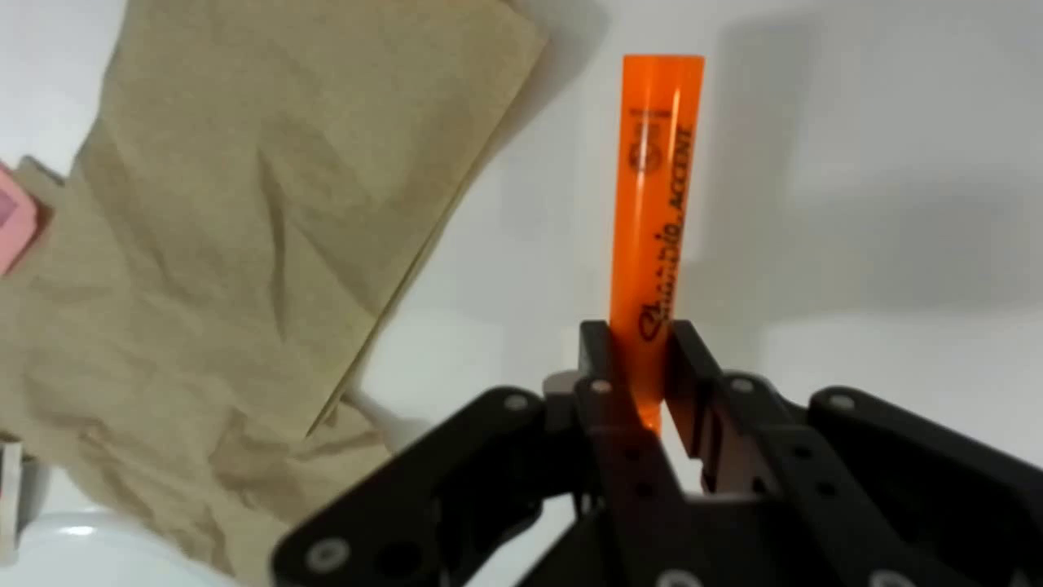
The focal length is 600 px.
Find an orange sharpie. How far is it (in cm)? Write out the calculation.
Pixel: (657, 196)
Edge pixels: (613, 239), (681, 244)
Apparent size = sqrt((681 - 613)^2 + (244 - 239)^2) = 68 px
Actual size: about 1.6 cm
Distance = focal length * actual size / apparent size = 600 * 1.6 / 68 = 14.1 cm
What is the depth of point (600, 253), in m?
0.19
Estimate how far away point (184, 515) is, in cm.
23.0
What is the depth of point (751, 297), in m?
0.19
